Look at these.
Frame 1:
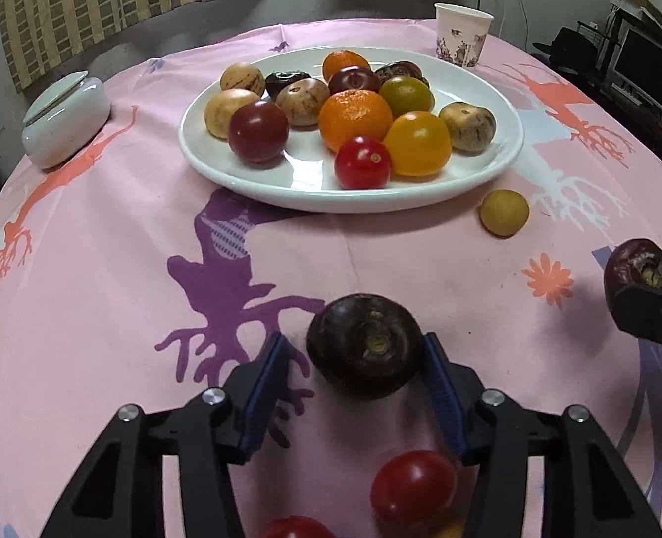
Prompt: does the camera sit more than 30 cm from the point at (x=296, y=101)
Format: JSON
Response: {"estimate": false}

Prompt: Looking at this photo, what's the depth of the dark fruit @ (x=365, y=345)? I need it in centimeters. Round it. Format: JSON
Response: {"estimate_cm": 10}

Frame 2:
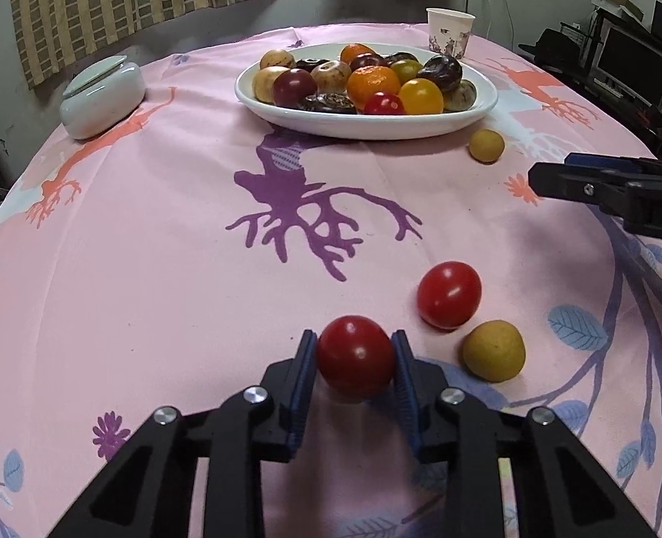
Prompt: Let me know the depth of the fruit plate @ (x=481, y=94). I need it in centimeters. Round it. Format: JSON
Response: {"estimate_cm": 24}

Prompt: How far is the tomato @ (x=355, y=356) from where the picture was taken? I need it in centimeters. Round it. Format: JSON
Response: {"estimate_cm": 10}

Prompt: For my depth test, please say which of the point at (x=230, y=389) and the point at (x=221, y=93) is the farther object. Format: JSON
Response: {"estimate": "point at (x=221, y=93)"}

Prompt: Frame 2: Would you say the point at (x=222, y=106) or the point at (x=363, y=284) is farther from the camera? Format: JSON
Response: {"estimate": "point at (x=222, y=106)"}

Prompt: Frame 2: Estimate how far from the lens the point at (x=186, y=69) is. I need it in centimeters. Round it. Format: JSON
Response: {"estimate_cm": 37}

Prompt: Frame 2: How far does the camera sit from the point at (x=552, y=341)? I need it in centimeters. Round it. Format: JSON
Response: {"estimate_cm": 12}

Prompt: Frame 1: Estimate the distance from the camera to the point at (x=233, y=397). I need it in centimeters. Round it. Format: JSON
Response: {"estimate_cm": 8}

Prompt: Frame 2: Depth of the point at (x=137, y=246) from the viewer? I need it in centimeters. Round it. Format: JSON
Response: {"estimate_cm": 17}

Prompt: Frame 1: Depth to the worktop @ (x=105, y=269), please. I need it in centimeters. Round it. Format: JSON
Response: {"estimate_cm": 15}

